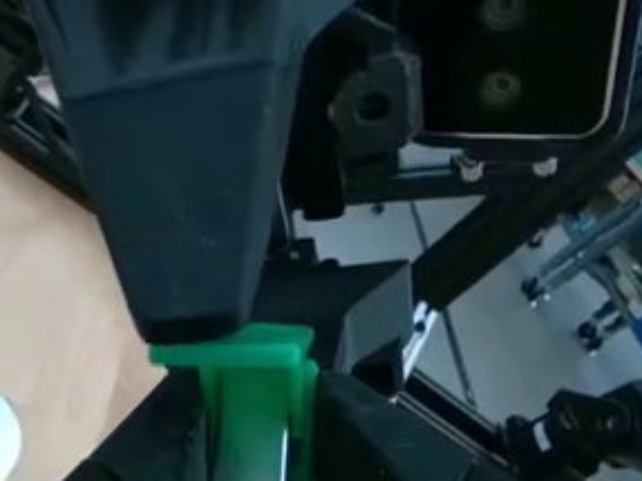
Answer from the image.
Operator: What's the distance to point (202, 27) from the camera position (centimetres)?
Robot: 9.3 cm
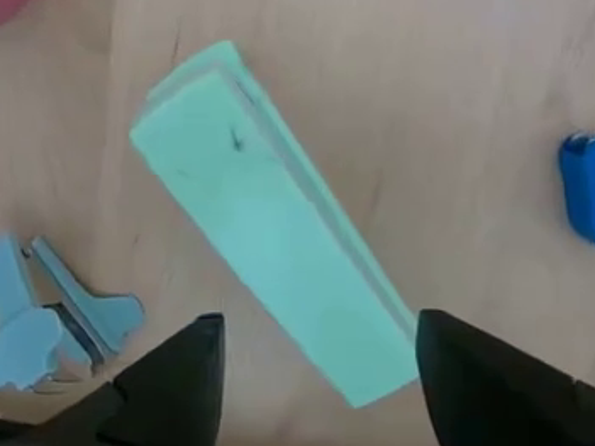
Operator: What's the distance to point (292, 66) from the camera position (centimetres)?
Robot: 17.6 cm
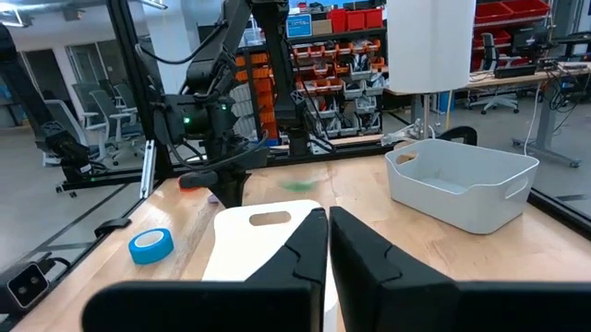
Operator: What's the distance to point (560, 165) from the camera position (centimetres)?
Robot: 243.6 cm
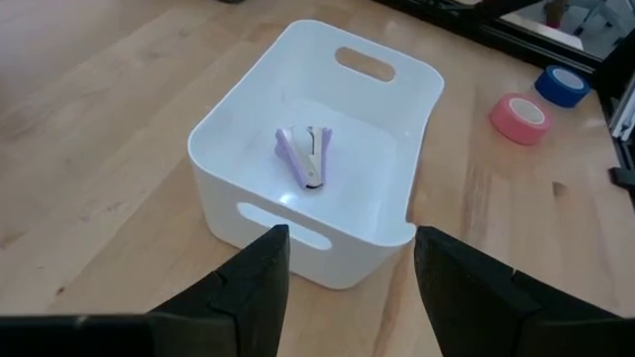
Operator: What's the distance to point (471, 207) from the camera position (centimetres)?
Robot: 32.9 cm
